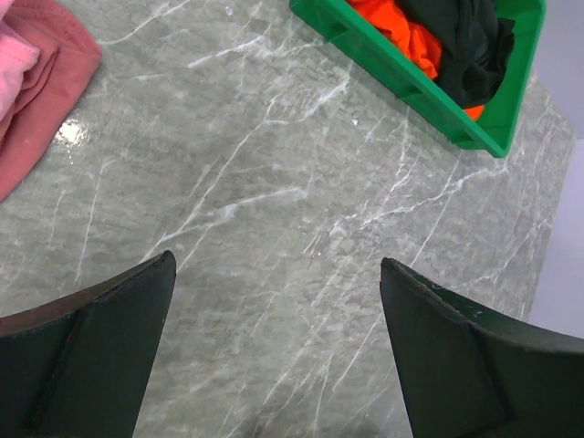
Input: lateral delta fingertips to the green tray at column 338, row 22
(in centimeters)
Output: 5 centimeters to the right
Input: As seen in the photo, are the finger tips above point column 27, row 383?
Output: yes
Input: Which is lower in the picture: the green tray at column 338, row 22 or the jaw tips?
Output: the jaw tips
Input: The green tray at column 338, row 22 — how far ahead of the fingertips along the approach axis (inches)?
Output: 11 inches
